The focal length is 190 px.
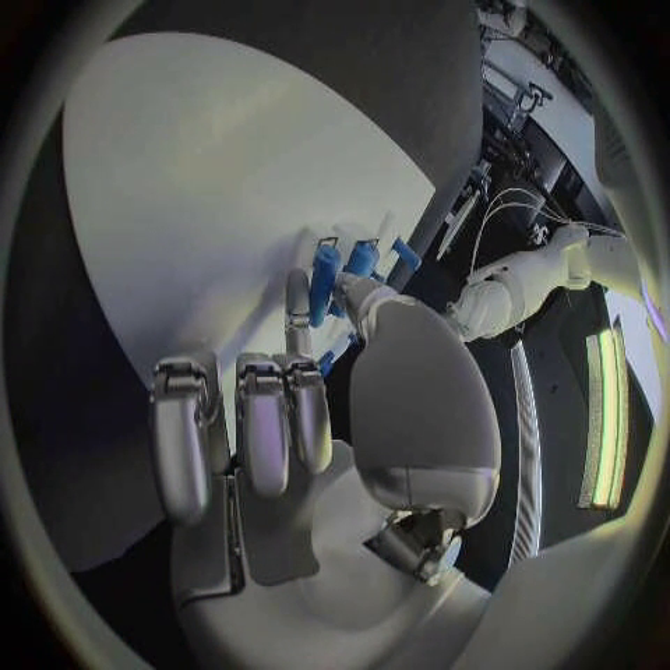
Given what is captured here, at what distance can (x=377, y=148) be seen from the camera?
0.112 metres

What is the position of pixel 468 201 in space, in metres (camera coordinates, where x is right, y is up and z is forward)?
(1.070, 0.830, 1.093)

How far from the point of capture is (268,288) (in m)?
0.123

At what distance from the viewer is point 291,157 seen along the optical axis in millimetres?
75

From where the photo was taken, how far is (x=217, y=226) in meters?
0.070

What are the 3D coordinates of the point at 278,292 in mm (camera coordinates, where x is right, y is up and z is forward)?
(-39, 25, 134)

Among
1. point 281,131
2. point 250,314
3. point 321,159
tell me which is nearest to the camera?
point 281,131

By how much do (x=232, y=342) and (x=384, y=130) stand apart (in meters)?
0.168

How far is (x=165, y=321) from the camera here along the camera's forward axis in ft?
0.234

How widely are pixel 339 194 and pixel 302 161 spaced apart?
0.042 metres

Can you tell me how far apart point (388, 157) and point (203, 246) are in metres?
0.148

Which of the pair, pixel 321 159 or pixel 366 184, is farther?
pixel 366 184

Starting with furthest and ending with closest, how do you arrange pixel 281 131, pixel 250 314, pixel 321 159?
1. pixel 250 314
2. pixel 321 159
3. pixel 281 131

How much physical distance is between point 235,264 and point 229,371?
0.081m

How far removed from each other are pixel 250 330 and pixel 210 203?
0.084 m

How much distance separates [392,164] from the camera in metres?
0.136

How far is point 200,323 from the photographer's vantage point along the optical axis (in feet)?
0.299

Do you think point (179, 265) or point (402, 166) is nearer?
point (179, 265)

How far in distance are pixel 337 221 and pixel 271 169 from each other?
6.9cm

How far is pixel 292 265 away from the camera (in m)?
0.127

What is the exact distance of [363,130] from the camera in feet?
0.305

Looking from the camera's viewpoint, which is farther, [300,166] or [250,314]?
[250,314]

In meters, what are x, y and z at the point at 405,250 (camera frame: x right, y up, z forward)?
(0.100, 0.090, 0.230)
